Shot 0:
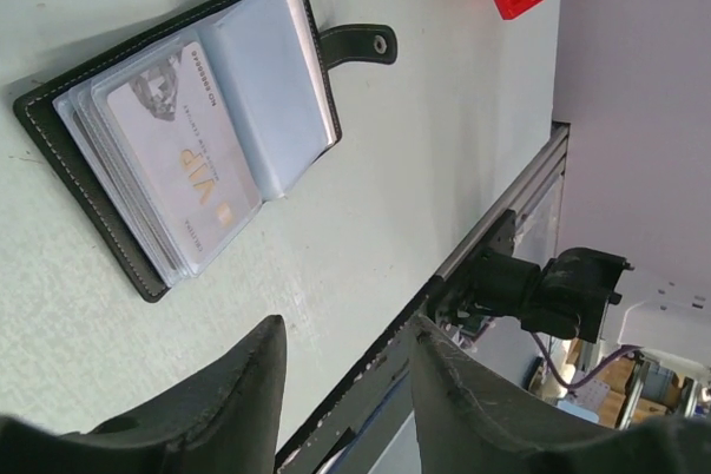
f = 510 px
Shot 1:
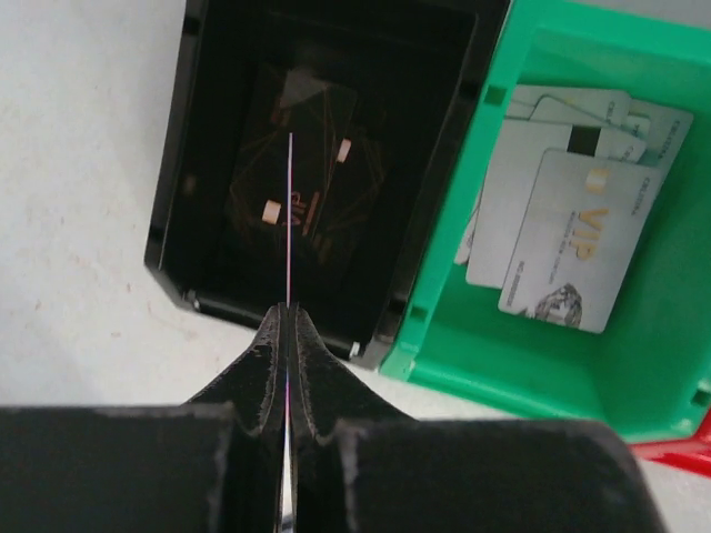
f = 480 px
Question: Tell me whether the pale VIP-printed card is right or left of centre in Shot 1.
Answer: Right

